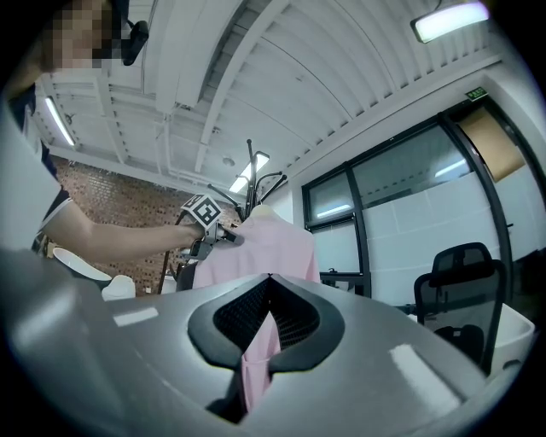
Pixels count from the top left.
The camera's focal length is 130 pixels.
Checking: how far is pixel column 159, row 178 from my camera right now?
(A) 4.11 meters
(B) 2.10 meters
(B) 2.10 meters
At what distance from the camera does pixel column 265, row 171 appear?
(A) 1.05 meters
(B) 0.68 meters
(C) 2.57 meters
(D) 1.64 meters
(C) 2.57 meters
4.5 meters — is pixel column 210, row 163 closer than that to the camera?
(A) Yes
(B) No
(A) Yes
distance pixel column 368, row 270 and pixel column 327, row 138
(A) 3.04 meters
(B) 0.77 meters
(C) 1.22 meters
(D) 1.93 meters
(D) 1.93 meters
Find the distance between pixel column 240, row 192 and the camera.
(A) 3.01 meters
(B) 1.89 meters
(A) 3.01 meters
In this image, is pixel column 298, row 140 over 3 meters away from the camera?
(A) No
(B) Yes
(A) No
